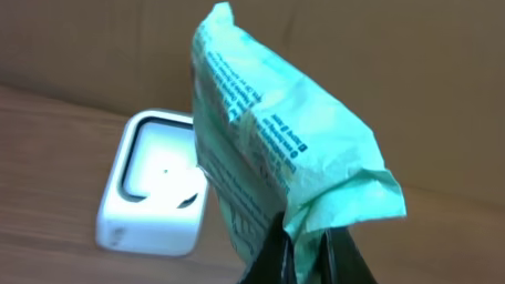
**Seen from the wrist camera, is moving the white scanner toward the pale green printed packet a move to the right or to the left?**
right

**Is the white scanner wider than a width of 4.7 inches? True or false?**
false

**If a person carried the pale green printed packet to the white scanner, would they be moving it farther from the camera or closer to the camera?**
farther

